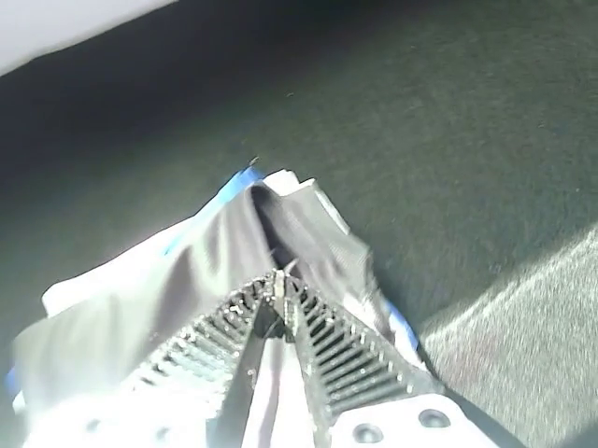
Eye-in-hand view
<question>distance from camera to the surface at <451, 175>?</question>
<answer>The depth is 28.8 cm.</answer>
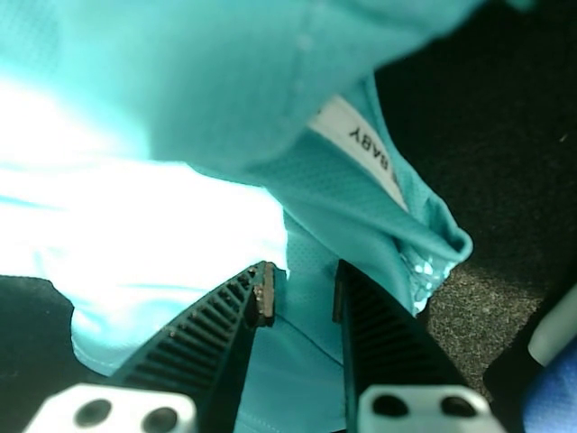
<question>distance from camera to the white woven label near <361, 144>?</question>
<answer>The depth is 11.2 cm.</answer>
